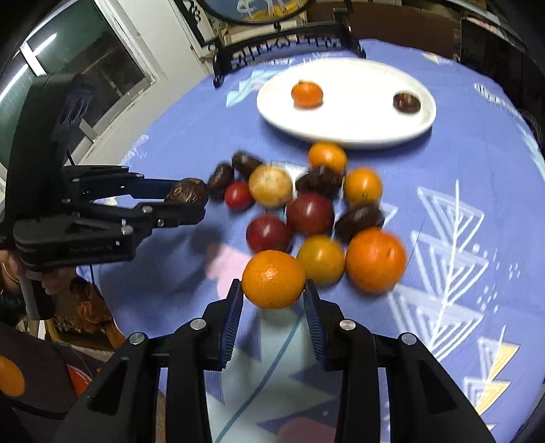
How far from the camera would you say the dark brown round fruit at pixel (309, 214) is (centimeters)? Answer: About 15.9 centimeters
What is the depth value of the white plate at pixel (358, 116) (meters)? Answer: About 0.229 meters
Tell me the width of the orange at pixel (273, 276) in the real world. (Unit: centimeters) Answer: About 3.3 centimeters
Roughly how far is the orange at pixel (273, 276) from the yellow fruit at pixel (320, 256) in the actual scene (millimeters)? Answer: About 48 millimeters
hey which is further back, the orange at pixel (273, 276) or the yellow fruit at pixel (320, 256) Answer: The yellow fruit
